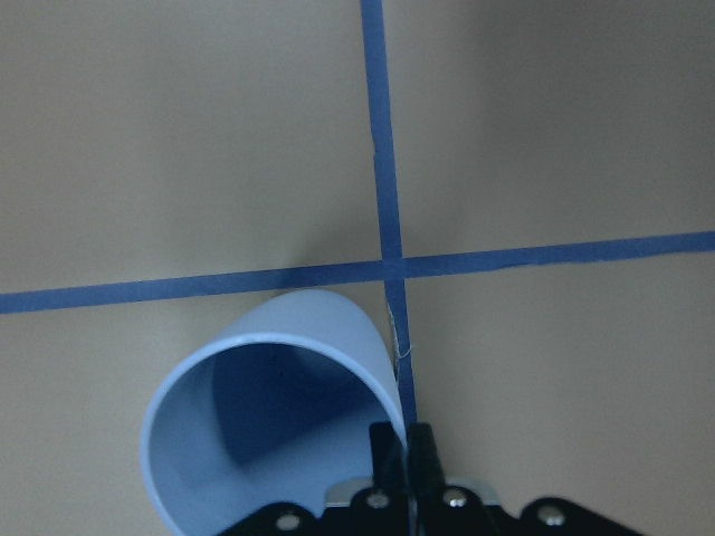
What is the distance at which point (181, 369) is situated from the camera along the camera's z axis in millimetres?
147

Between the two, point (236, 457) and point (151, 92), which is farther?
point (151, 92)

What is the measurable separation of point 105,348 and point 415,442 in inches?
7.09

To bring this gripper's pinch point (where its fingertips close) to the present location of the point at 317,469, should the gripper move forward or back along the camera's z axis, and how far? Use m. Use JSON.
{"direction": "forward", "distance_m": 0.040}

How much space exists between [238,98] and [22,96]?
0.101 metres

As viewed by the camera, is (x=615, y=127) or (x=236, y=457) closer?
(x=236, y=457)

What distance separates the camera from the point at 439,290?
0.250 m

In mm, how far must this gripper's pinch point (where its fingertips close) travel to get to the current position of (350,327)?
50

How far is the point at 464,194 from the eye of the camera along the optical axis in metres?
0.245

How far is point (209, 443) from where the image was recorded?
7.23 inches

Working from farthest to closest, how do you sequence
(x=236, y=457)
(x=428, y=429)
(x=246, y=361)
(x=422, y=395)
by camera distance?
(x=422, y=395) → (x=246, y=361) → (x=236, y=457) → (x=428, y=429)

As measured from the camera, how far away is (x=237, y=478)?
0.605 ft

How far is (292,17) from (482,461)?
0.232 meters

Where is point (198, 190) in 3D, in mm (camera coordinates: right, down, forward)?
(-77, -38, 246)

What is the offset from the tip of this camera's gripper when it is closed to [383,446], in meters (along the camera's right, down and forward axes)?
(-0.006, -0.009, -0.018)

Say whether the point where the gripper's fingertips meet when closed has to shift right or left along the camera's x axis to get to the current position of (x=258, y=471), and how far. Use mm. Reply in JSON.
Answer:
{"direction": "left", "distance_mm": 50}

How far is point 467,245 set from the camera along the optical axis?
0.248 metres

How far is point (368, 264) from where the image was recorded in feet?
0.817

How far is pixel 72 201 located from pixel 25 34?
79 millimetres

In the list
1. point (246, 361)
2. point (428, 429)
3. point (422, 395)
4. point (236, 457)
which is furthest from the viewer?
point (422, 395)

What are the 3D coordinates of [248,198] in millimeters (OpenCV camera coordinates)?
(-53, -34, 246)

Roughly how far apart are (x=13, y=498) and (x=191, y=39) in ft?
0.809

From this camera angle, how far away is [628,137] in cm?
24.1

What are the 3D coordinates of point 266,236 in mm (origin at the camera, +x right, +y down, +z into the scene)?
(-45, -16, 248)

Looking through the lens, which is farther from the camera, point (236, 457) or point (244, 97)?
point (244, 97)

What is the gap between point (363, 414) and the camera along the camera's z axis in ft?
0.756

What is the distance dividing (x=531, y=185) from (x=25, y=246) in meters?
0.244
